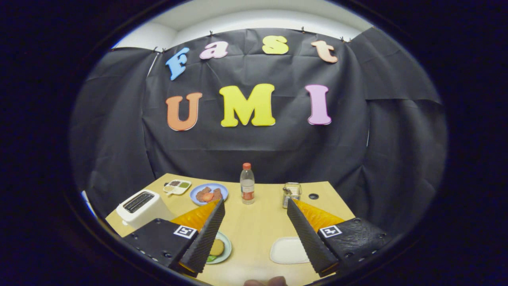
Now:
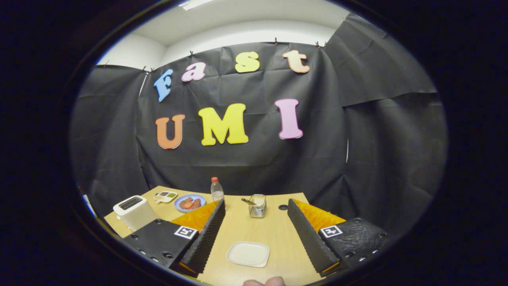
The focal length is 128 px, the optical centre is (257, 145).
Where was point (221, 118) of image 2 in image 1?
[246, 98]
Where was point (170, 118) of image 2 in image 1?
[184, 97]
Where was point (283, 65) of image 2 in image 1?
[312, 52]
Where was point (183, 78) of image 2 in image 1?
[202, 55]
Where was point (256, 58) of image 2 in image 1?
[284, 43]
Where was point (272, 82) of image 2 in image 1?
[301, 67]
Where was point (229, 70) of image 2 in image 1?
[255, 50]
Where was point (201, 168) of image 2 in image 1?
[218, 152]
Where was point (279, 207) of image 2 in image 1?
[309, 196]
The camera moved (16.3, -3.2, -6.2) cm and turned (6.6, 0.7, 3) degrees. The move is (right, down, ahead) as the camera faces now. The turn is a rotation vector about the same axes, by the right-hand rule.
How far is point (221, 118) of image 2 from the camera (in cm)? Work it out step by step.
In image 1: (246, 98)
Lens distortion: too large to triangulate
Estimated depth ≈ 87.9 cm
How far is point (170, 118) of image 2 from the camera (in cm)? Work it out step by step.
In image 1: (184, 97)
Lens distortion: too large to triangulate
Estimated depth ≈ 88.8 cm
